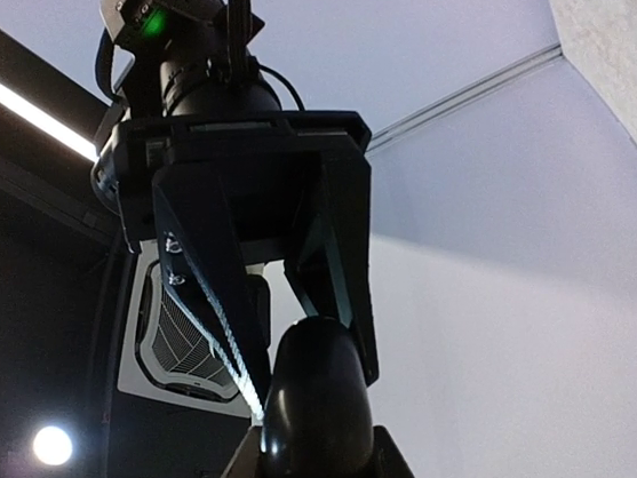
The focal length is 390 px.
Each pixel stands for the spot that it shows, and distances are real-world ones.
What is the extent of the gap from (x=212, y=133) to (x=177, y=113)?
0.163 ft

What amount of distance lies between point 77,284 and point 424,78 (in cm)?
252.9

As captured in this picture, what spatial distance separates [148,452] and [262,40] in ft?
7.863

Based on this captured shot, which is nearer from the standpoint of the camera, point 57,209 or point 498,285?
point 498,285

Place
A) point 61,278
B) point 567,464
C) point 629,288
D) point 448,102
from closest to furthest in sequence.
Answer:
point 567,464 < point 629,288 < point 448,102 < point 61,278

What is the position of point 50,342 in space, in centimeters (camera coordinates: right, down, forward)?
(-170.9, 65.8, 202.7)

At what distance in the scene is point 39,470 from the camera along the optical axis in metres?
1.619

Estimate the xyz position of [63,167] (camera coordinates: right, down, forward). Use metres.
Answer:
(-1.538, -0.435, 1.983)

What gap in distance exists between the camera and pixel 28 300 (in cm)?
198.1

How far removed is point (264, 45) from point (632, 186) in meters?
0.767

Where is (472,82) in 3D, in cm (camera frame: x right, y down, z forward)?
(37.1, -37.5, 83.7)

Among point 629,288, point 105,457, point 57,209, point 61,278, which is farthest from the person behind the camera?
point 61,278

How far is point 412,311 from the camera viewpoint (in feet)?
2.377

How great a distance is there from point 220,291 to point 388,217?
780mm

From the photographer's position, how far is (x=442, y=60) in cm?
78.5

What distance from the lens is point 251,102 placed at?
153 mm

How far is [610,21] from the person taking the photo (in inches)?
15.58

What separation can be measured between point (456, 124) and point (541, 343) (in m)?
0.539

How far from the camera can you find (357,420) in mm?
72

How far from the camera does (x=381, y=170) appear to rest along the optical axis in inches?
36.87

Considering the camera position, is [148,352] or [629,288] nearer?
[629,288]

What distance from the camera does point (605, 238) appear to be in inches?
21.32

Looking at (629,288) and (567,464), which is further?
(629,288)
